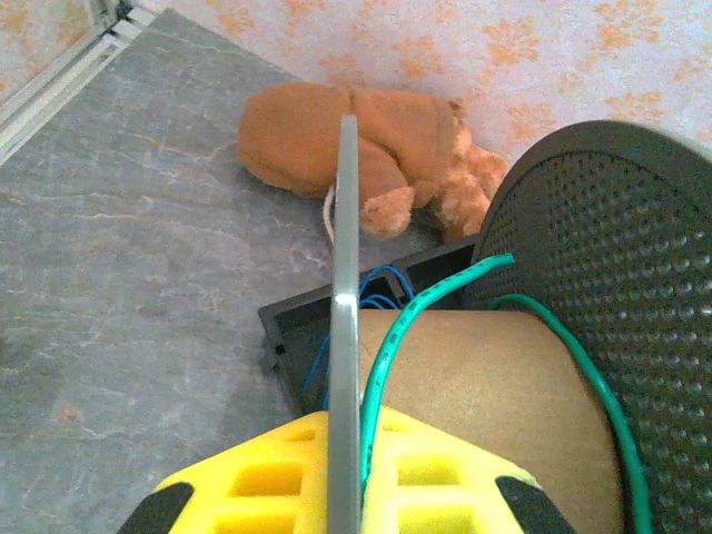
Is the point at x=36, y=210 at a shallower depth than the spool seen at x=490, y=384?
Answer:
no
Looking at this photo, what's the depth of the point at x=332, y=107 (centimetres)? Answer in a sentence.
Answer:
Along the camera's viewing axis, the point at x=332, y=107 is 39.3 cm out.
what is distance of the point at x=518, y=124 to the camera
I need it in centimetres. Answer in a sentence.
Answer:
From the lens, the point at x=518, y=124 is about 48.9 cm away.
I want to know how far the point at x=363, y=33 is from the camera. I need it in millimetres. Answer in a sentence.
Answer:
Seen from the camera, the point at x=363, y=33 lies at a depth of 466 mm.
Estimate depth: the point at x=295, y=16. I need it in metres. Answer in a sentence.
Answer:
Measured from the camera, the point at x=295, y=16 is 0.475 m away.
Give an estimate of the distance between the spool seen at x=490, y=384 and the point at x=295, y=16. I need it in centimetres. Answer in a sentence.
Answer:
A straight line from the spool seen at x=490, y=384 to the point at x=295, y=16 would be 48.3 cm long.
